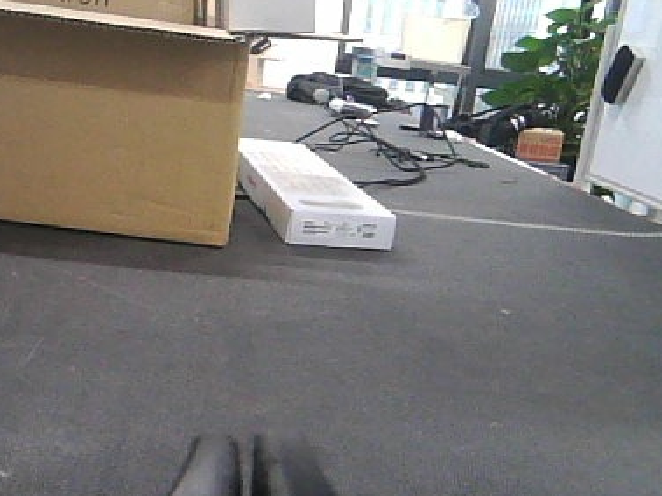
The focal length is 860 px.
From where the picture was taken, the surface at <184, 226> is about 99.2 centimeters away.
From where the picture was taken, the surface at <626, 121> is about 176.4 centimeters away.
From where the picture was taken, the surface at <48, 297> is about 75.6 centimeters away.
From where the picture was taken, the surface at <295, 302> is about 84.8 centimeters away.
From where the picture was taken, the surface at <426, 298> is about 92.5 centimeters away.
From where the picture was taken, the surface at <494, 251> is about 118.1 centimeters away.
